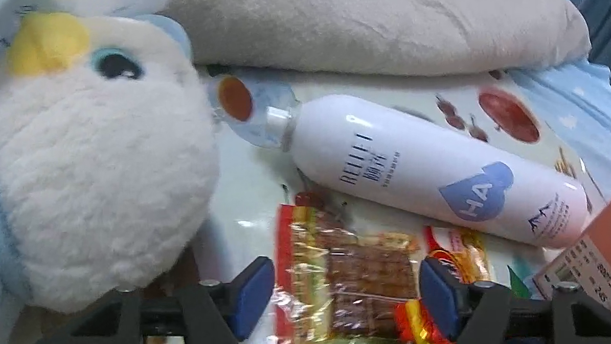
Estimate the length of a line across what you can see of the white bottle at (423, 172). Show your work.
Actual size ≈ 5.5 cm
Opposite edges: (412, 211), (438, 126)
Size in the image = sqrt((438 - 412)^2 + (211 - 126)^2) = 89 px
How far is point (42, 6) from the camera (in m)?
0.10
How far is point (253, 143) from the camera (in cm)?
24.8
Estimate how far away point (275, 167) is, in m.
0.24
